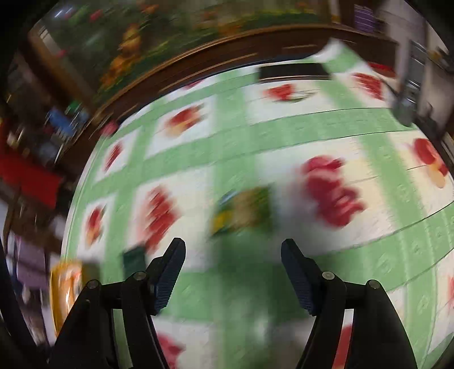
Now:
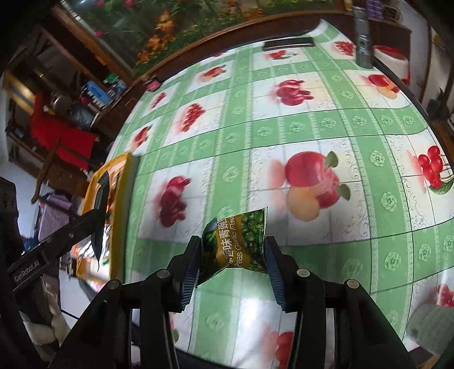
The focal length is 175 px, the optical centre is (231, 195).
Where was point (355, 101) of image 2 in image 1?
[412, 206]
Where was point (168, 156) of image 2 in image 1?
hidden
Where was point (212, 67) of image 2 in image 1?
[185, 108]
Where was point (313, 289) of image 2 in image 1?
on the gripper
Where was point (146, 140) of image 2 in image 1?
[101, 236]
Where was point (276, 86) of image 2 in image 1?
[301, 169]
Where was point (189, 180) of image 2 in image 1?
[182, 347]
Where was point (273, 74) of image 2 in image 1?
[289, 137]
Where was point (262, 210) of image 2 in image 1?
out of view
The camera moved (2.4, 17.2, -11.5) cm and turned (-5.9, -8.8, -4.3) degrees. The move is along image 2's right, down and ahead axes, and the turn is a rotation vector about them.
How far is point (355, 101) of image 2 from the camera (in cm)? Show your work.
In image 1: (412, 206)
Lens distortion: too large to triangulate
Depth by eye ≈ 20.1 cm
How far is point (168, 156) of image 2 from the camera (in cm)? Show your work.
In image 1: hidden, so can't triangulate
Depth by eye ≈ 32.3 cm
